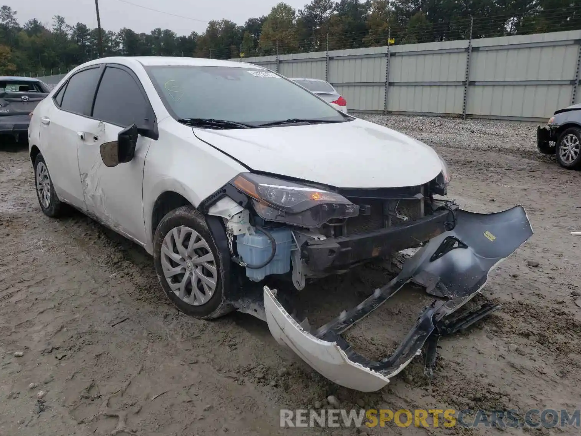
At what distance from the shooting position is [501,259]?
136 inches

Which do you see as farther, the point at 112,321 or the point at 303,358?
the point at 112,321

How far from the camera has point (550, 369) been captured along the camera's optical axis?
105 inches

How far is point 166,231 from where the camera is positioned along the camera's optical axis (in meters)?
3.09

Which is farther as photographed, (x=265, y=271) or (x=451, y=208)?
(x=451, y=208)

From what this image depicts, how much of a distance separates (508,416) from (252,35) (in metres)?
58.7

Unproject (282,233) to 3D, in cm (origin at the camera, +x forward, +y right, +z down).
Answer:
(258, -5, 8)

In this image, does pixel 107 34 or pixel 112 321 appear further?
pixel 107 34

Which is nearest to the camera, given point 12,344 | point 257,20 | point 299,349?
point 299,349

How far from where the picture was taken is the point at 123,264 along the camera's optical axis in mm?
4080

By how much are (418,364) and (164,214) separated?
192 centimetres

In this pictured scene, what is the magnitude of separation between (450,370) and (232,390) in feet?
4.03

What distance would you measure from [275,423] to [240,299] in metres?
0.79

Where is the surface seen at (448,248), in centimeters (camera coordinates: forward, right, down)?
(354, 119, 23)

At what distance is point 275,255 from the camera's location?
2578 millimetres

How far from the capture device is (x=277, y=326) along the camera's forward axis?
2355 millimetres

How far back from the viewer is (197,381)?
2561 millimetres

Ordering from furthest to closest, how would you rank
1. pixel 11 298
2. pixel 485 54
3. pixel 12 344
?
pixel 485 54 > pixel 11 298 > pixel 12 344

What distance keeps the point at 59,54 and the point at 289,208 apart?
81.7 m

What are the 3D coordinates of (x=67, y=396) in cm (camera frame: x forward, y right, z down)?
(244, -116, 93)

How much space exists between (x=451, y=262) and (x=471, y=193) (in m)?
3.30

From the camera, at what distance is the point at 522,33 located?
21.9 meters

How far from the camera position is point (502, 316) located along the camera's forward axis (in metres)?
3.22
